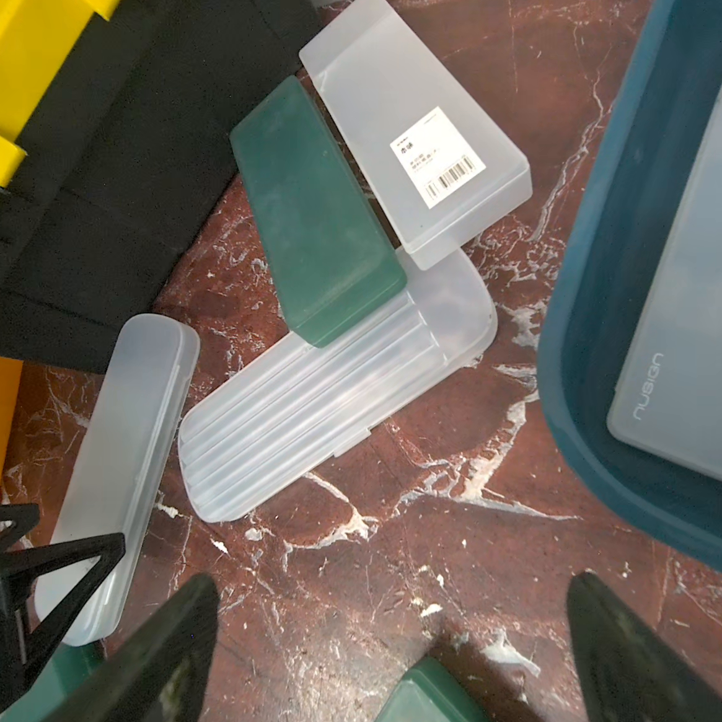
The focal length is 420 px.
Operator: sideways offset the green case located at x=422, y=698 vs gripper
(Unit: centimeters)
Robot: Looks like 1.4cm right.
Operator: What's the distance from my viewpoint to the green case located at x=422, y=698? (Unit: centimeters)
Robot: About 17.9cm.
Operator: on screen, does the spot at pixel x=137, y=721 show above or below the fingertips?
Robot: The spot at pixel x=137, y=721 appears below the fingertips in the picture.
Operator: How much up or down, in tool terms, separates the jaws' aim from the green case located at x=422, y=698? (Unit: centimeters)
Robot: Move 11.5cm down.
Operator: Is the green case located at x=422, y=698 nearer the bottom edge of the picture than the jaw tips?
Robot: Yes.
